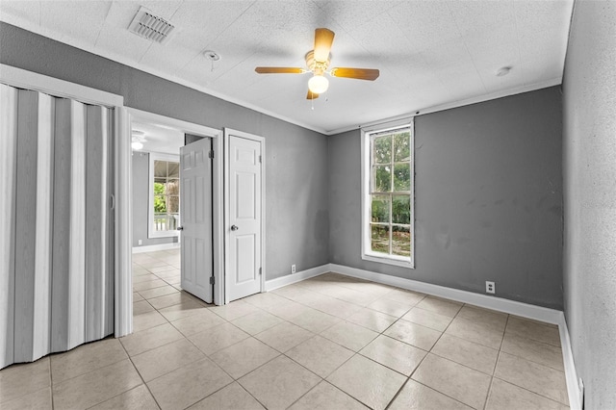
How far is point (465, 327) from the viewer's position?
2.71 m

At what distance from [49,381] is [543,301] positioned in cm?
448

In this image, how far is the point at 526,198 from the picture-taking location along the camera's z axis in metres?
2.99

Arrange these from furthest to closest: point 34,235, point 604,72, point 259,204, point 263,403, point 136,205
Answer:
1. point 136,205
2. point 259,204
3. point 34,235
4. point 263,403
5. point 604,72

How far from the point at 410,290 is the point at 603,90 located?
3.32 meters

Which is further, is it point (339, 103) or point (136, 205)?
point (136, 205)

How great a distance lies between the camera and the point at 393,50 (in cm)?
234

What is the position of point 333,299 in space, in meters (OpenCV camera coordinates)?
(0.34, 1.26, 3.53)

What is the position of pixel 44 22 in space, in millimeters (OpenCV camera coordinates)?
(-2005, -1389, 2025)

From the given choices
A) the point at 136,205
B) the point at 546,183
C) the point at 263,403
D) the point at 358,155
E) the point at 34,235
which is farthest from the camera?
the point at 136,205

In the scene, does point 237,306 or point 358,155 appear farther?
point 358,155

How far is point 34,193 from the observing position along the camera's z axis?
209cm

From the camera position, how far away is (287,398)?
1.72 m

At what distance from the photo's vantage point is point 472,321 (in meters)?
2.84

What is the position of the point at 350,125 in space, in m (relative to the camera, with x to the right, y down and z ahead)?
(0.74, -1.37, 4.59)

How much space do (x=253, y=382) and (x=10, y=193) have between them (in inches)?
89.7

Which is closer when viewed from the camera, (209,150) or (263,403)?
(263,403)

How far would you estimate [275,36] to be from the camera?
2141 millimetres

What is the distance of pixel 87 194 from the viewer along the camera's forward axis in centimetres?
237

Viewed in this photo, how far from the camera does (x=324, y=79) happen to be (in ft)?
6.99

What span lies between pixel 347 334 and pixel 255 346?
2.90 ft

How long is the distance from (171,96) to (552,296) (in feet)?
15.2

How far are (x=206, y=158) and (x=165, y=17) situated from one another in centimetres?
165
